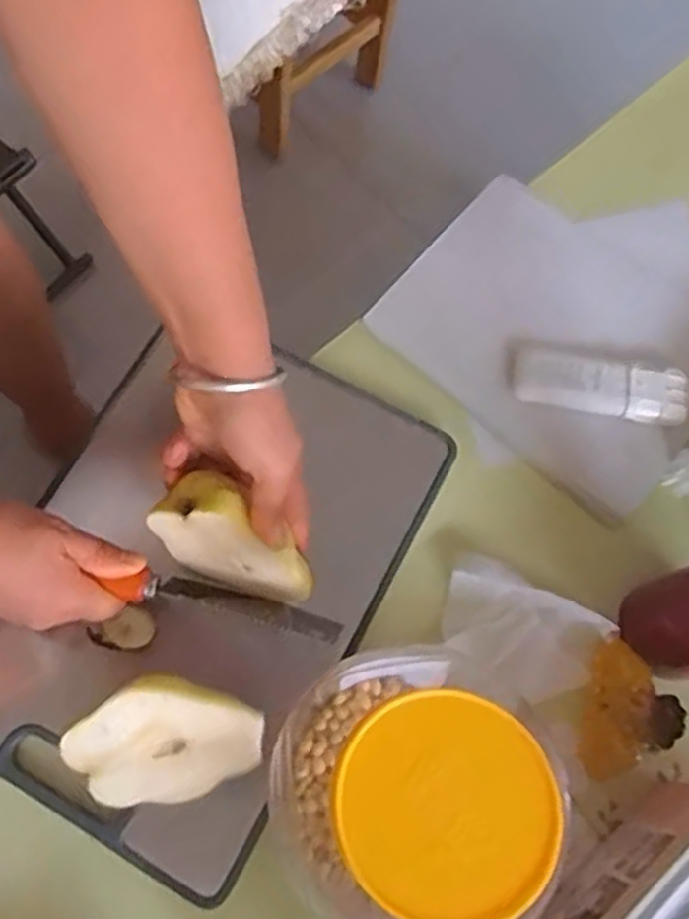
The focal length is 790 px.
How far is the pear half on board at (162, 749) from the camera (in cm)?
47.6
